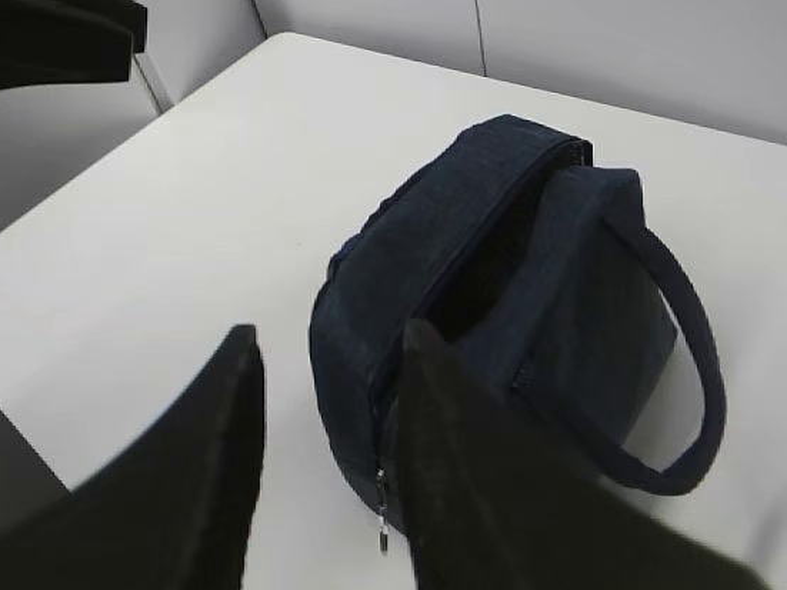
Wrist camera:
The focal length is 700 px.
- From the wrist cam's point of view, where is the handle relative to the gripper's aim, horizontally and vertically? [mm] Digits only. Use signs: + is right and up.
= [138, -161]
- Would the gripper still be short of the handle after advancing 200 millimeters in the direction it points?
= No
